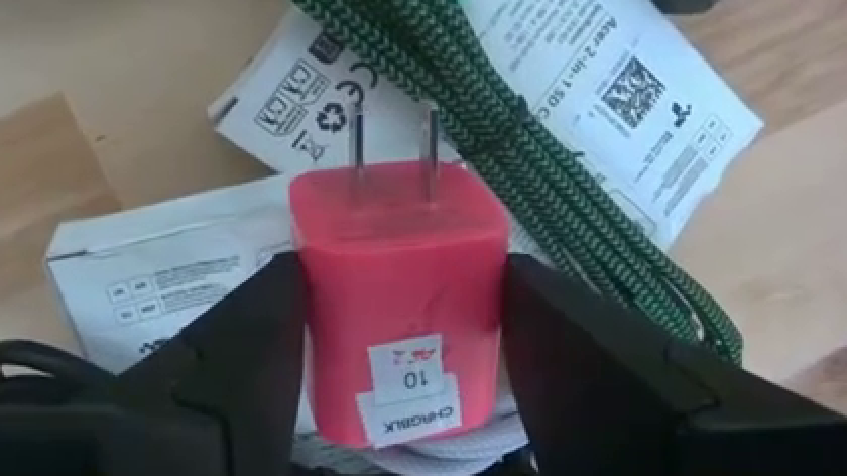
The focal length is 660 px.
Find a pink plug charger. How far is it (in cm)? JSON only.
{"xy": [400, 222], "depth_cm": 9.7}
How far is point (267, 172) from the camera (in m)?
0.155
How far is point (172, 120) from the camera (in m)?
0.147
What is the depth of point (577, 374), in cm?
7.8
